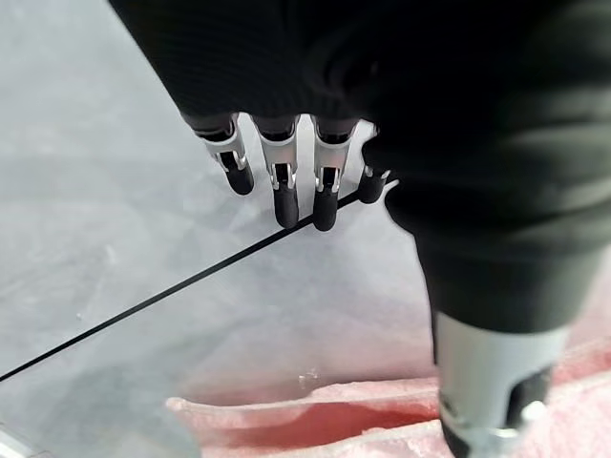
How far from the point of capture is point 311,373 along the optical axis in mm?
307

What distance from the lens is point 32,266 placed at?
0.820 ft

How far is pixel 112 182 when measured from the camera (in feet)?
0.702

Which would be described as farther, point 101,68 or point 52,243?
point 52,243

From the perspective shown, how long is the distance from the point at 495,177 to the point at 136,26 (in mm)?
75

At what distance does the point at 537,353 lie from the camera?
6.4 centimetres

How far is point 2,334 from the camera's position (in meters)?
0.288

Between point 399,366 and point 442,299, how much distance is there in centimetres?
26.1

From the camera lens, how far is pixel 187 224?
0.229 m

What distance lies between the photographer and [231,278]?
0.827 ft

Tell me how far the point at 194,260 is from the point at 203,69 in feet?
0.640

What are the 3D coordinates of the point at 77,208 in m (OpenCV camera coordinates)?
(-0.175, -0.028, 0.224)

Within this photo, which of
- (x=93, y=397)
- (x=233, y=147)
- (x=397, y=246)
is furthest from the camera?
(x=93, y=397)

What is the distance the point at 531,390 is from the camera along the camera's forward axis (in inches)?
2.77

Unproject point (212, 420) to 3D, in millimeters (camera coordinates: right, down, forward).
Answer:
(-99, 174, 298)

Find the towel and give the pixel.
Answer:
(382, 420)

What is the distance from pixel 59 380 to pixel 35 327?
0.077m

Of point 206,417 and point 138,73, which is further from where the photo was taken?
point 206,417
